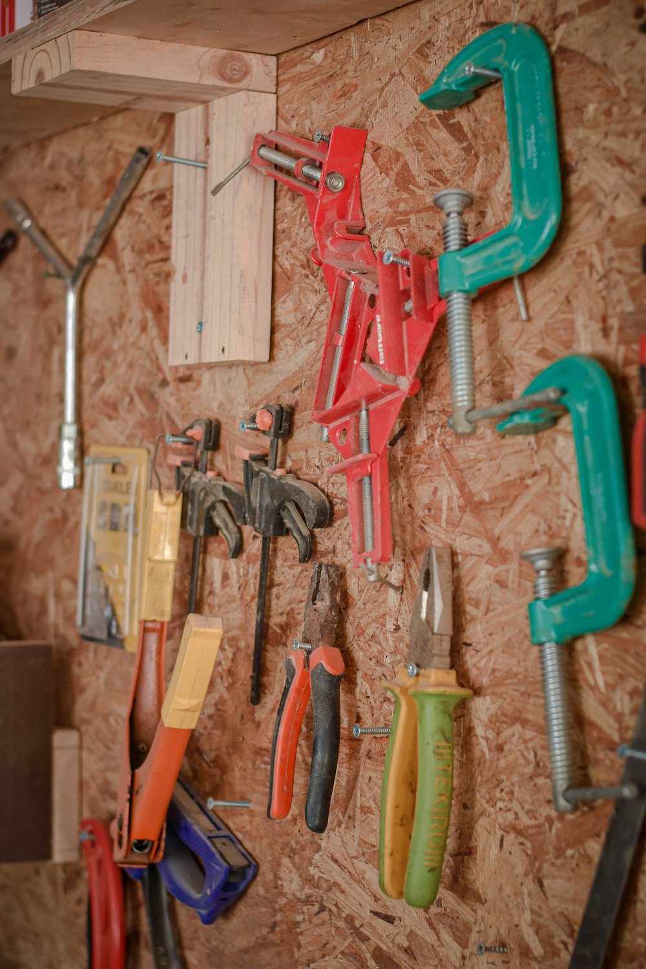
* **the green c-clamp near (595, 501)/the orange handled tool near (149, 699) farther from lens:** the orange handled tool
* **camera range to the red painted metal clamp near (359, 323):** 80.4 centimetres
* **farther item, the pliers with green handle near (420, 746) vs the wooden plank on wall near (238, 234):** the wooden plank on wall
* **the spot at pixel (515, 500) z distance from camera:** 73.9 centimetres
